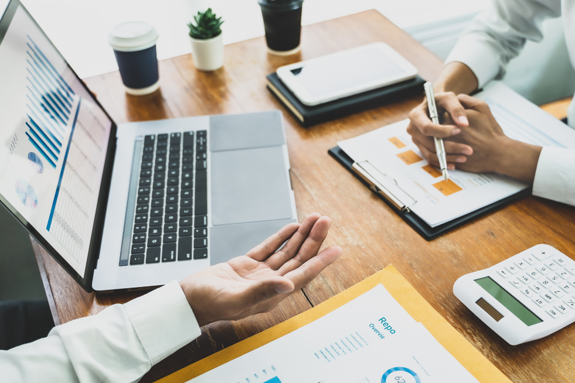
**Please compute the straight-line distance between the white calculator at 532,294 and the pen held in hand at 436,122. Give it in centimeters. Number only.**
23.9

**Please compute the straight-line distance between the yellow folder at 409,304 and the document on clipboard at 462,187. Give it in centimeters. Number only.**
18.3

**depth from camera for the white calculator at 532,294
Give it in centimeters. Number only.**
47.1

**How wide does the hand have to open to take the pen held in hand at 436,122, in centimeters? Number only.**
0.8

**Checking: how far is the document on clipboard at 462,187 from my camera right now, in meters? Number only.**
0.592

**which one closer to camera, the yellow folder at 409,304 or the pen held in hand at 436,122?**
yellow folder

